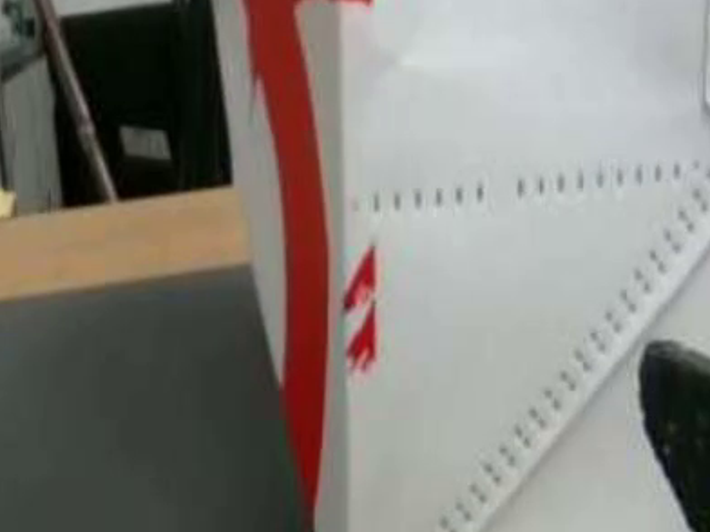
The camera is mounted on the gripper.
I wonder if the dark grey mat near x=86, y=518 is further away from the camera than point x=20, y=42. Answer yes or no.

no

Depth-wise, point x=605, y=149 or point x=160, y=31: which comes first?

point x=605, y=149

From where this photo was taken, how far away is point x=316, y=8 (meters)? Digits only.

0.210

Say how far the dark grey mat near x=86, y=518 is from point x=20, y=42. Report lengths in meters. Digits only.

2.032

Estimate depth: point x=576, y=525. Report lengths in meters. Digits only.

0.223

